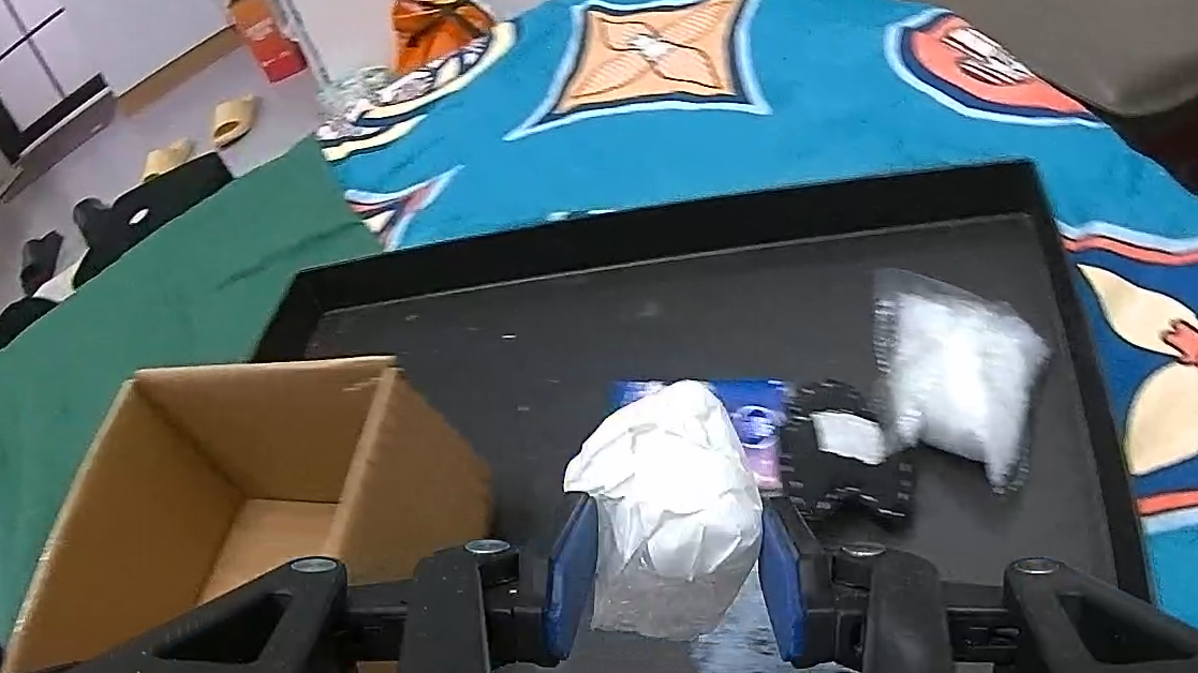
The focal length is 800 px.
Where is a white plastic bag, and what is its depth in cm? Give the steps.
Pixel: (665, 472)
Edge pixels: (643, 397), (692, 637)
Size in the image = √((692 − 643)² + (637 − 397)²) = 245 px
Actual size ≈ 4.2 cm
Depth = focal length × actual size ÷ size in the image = 800 × 4.2 ÷ 245 = 13.7 cm
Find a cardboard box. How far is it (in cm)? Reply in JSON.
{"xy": [212, 476], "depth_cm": 30.4}
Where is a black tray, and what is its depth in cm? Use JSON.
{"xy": [516, 331], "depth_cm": 36.2}
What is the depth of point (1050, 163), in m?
0.346
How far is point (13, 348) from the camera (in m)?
0.518
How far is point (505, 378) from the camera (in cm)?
34.6
